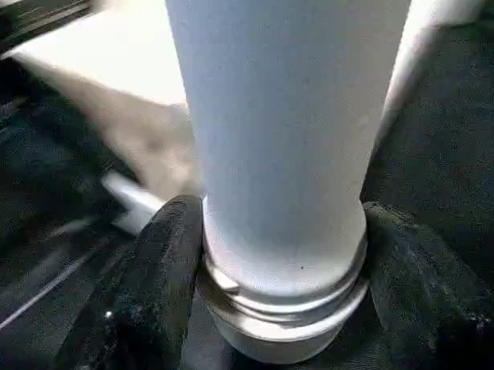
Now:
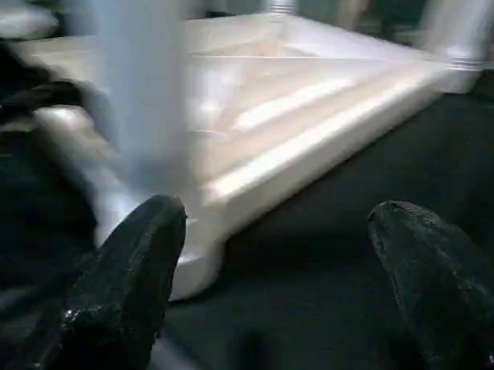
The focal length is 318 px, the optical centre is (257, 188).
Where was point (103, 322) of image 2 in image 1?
on the gripper
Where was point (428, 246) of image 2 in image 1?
on the gripper
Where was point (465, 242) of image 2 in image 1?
on the gripper
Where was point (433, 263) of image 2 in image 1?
on the gripper
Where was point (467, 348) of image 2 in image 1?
on the gripper
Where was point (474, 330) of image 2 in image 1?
on the gripper
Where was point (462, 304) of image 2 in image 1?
on the gripper
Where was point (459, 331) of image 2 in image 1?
on the gripper
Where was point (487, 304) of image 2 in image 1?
on the gripper
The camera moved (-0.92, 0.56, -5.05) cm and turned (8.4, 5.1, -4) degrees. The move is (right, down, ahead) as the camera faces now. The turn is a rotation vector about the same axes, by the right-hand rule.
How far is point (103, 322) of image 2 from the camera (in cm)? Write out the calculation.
In image 1: it moves with the camera, so can't triangulate
Depth ~ 5.7 cm
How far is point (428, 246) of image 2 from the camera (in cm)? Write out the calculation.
In image 1: it moves with the camera, so can't triangulate
Depth ~ 7.4 cm
